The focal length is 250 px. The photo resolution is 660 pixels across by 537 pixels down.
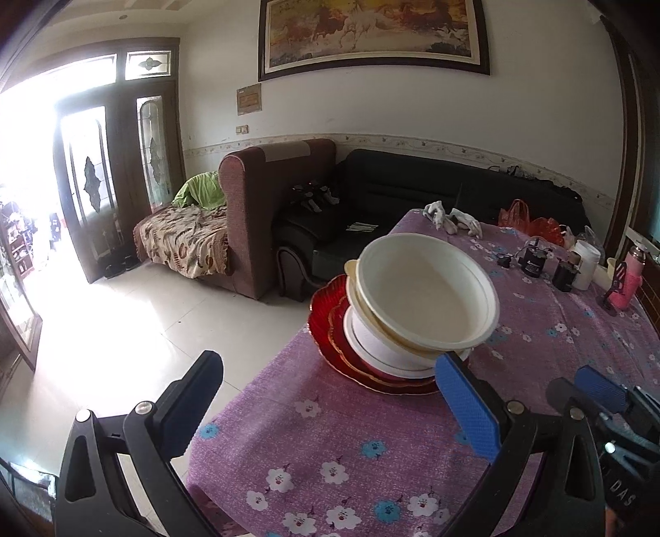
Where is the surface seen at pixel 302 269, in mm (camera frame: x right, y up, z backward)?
(-159, 52, -1492)

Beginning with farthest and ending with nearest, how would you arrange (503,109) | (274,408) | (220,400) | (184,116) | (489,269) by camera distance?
(184,116)
(503,109)
(220,400)
(489,269)
(274,408)

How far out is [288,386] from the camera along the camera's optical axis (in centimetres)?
26.0

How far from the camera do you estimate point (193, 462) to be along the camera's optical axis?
0.17m

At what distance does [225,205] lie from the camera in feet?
7.02

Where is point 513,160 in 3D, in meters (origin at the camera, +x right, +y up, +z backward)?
(1.295, 0.833, -1.293)

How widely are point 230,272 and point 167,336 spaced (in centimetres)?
59.1

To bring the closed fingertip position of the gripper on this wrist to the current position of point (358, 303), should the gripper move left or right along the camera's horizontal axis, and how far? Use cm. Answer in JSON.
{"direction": "right", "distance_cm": 2.6}

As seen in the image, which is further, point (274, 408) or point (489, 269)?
point (489, 269)

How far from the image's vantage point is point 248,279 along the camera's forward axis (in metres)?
1.52

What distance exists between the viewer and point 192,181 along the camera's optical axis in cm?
214.5

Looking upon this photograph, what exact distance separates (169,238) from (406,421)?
2.03 m

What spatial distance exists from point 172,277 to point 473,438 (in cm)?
225.3

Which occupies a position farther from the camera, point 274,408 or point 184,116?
point 184,116

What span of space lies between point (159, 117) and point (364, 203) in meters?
2.70

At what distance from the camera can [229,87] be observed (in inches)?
75.10

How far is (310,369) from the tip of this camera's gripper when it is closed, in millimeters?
167

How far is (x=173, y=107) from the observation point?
2.14m

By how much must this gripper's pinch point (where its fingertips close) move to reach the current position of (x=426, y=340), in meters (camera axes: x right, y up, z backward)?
(0.076, -0.013, -0.053)

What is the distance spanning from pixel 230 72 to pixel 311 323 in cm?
281.8

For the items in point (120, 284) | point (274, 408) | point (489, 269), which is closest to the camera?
point (274, 408)

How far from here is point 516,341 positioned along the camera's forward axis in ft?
1.01

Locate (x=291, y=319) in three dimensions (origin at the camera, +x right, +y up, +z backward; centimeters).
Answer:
(-22.5, -24.2, -148.9)

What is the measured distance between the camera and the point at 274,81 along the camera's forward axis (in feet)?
5.68

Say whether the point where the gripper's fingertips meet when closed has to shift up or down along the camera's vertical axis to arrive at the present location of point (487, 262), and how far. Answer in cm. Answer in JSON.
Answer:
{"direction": "up", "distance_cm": 7.2}

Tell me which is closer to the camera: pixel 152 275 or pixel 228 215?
pixel 228 215

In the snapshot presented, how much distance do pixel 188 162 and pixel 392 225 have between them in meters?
2.67
